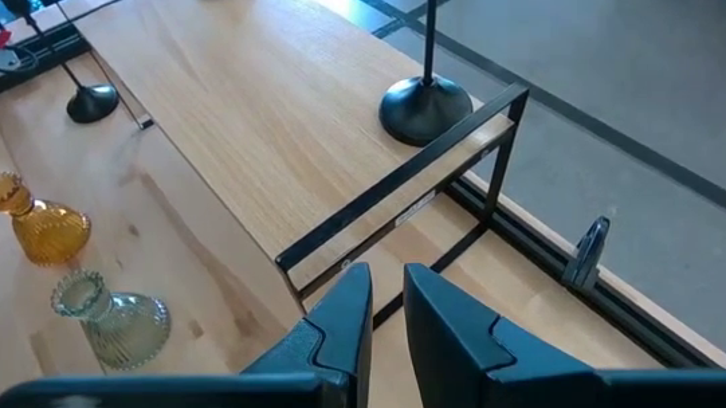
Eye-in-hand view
For point (114, 134) versus point (658, 254), the deeper object is point (658, 254).
Along the optical axis, point (215, 223) is offset behind point (129, 298) by 8.3 centimetres.
Depth-wise, of point (373, 177) and point (575, 259), the nearer is point (373, 177).
